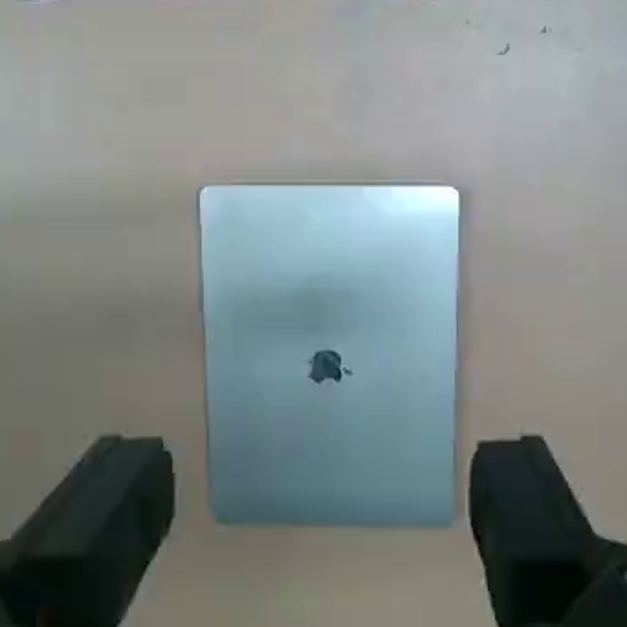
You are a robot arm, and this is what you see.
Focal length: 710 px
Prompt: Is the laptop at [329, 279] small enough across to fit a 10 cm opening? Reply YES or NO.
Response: NO

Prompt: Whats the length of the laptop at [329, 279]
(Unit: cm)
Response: 30 cm

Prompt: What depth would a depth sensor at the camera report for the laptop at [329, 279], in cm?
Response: 59 cm

